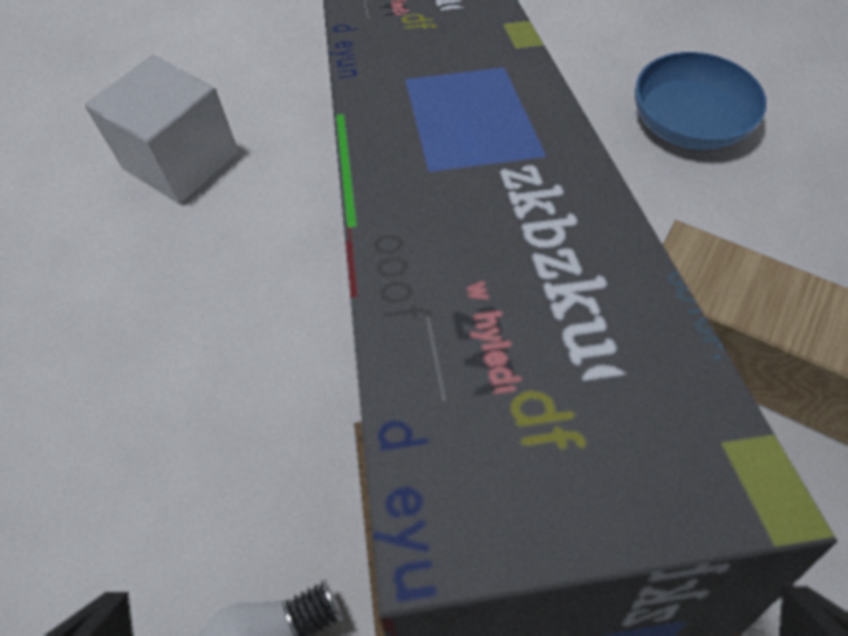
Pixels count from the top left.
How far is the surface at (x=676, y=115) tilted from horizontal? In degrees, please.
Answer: 0
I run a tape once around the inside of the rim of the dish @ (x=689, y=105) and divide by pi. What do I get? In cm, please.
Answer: 4.9
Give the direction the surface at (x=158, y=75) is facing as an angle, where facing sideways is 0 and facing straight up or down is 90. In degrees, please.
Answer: 90
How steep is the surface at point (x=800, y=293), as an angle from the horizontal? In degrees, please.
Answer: 0
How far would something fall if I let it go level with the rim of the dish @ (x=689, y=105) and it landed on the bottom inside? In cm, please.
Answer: 1.0
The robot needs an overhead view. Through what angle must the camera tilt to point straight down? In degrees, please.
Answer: 30
